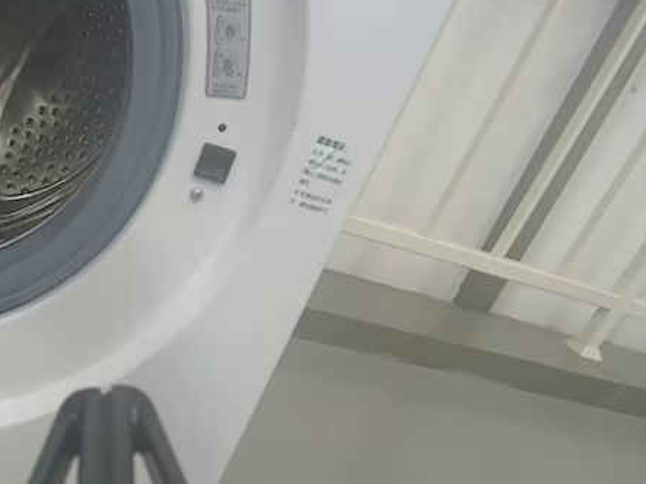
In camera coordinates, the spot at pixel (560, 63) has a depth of 152.7 cm.
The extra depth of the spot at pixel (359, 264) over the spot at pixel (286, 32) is 128.6 cm.
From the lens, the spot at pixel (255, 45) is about 42.0 cm away.
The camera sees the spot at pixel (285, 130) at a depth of 43.8 cm.
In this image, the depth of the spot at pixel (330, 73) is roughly 43.0 cm.
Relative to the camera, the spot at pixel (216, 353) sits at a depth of 48.3 cm.
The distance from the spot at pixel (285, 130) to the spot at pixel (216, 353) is 15.6 cm.
